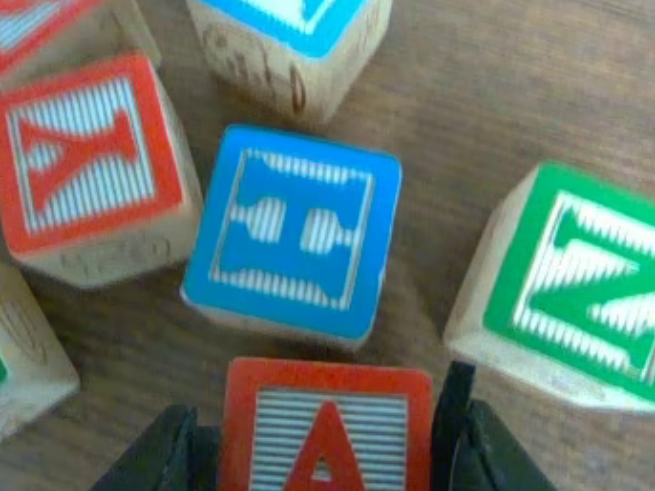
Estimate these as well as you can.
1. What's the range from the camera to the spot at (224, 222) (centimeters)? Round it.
I'd say 10 cm.
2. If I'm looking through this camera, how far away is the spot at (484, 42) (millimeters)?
138 mm, roughly.
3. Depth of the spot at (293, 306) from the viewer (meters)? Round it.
Depth: 0.09 m.
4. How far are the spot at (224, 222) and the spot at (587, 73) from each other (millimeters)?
~89 mm
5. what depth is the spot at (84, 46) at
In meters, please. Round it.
About 0.11 m.
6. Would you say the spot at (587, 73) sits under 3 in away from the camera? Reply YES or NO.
NO
